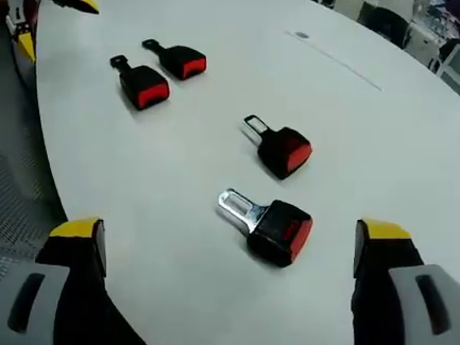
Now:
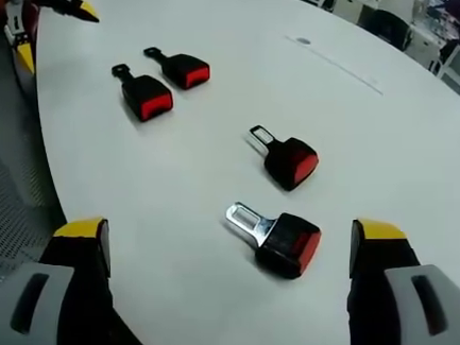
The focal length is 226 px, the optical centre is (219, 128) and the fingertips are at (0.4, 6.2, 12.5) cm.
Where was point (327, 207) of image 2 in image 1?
[322, 197]
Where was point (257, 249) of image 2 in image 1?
[248, 236]
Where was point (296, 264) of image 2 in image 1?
[288, 252]
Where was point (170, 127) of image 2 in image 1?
[166, 116]
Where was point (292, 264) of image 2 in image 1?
[283, 251]
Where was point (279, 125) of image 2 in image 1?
[275, 115]
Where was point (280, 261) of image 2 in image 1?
[271, 248]
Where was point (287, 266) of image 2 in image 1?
[278, 254]
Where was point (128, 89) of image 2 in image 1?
[125, 79]
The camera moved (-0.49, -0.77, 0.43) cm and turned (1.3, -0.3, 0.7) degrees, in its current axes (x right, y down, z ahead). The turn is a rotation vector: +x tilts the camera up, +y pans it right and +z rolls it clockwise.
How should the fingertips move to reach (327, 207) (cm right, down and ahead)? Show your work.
Match in image 1: (322, 197)
Lens distortion: too large to triangulate
Estimated depth ≈ 23.9 cm
Right of the camera ≈ 13.0 cm
Down from the camera ≈ 9.6 cm
From the fingertips = (right, down, depth) − fingertips = (13.0, 9.6, 23.9) − (0.4, 6.2, 12.5) = (12.6, 3.4, 11.4) cm
Is that point where the fingertips would close? no
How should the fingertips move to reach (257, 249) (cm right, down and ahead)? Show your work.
Match in image 1: (248, 236)
Lens distortion: too large to triangulate
Estimated depth ≈ 18.6 cm
Right of the camera ≈ 3.5 cm
Down from the camera ≈ 11.3 cm
From the fingertips = (right, down, depth) − fingertips = (3.5, 11.3, 18.6) − (0.4, 6.2, 12.5) = (3.1, 5.1, 6.1) cm
Is that point where the fingertips would close? no
